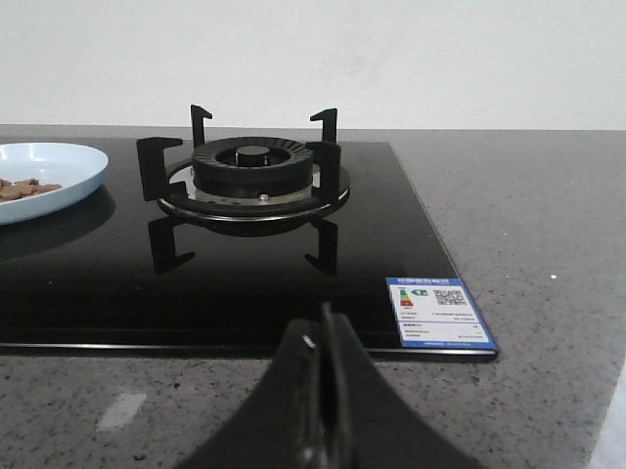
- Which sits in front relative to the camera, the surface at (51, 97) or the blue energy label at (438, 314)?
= blue energy label at (438, 314)
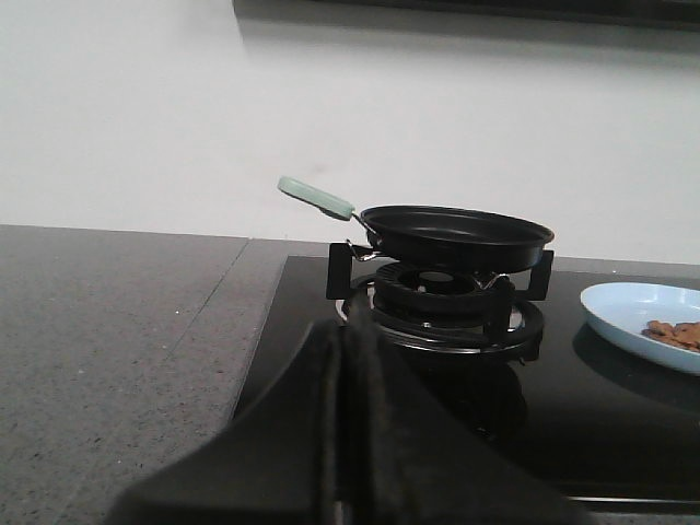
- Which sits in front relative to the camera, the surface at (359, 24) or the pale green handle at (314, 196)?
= pale green handle at (314, 196)
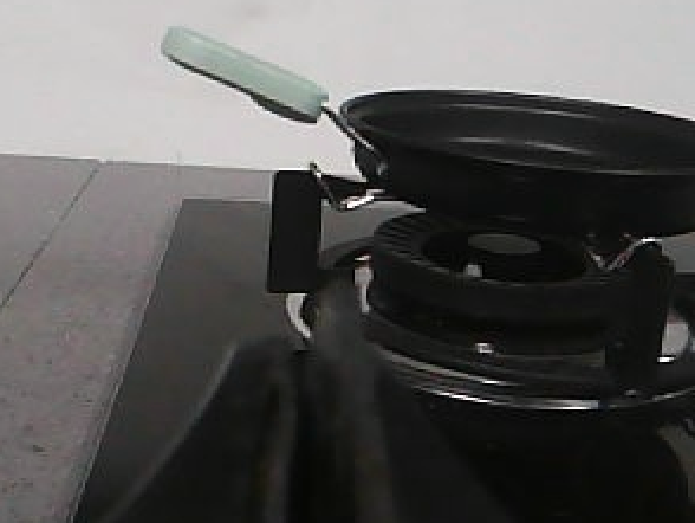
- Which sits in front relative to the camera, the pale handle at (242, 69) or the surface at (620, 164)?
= pale handle at (242, 69)
